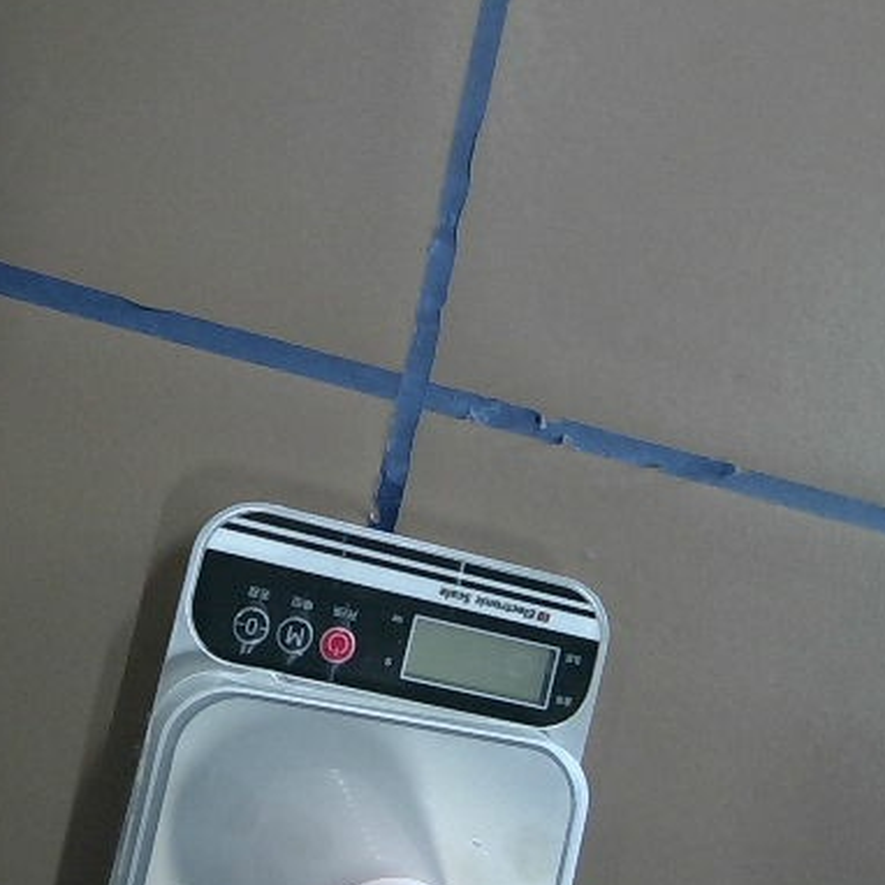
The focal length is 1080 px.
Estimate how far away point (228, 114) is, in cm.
35.5
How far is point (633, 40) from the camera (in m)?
0.393
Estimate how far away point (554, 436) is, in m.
0.389
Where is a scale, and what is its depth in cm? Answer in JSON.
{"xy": [376, 696], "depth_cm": 35.1}
